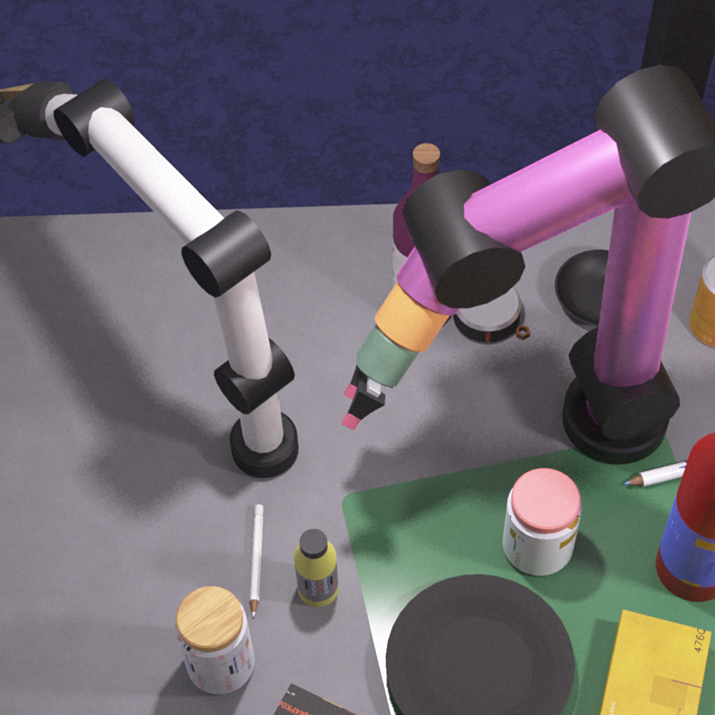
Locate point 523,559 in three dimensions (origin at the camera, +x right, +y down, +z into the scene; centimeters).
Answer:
(18.6, 22.7, 170.9)

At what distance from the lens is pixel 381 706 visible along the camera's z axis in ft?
5.437

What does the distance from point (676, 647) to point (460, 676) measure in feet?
0.776

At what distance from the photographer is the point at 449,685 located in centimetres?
166.4

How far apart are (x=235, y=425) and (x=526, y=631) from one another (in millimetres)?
422

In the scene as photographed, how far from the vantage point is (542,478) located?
167.2 centimetres

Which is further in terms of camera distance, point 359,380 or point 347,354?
point 347,354

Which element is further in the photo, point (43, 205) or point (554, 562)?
point (43, 205)

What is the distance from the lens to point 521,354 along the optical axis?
1.903 metres

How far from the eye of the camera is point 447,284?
1514 millimetres

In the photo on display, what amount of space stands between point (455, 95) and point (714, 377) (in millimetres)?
1443

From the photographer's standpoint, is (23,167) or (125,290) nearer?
(125,290)

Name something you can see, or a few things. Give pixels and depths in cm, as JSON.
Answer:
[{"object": "pencil", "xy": [256, 557], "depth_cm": 174.8}, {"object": "jar", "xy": [214, 640], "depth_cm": 156.3}]

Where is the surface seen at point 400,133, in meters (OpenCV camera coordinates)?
(0.089, -0.462, 3.128)

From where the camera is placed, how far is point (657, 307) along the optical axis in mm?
1583

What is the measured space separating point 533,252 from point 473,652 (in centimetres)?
56.6

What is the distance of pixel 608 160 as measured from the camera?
1.409 meters

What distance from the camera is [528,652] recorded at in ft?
5.521
